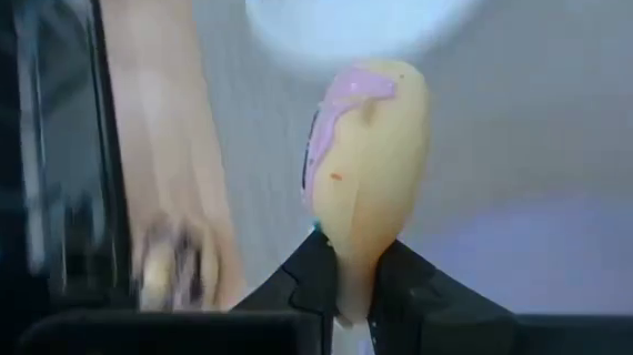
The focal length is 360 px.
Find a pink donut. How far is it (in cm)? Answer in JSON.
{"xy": [363, 169], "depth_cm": 8.2}
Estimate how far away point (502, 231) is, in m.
0.193
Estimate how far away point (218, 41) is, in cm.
33.0
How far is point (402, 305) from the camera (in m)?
0.067
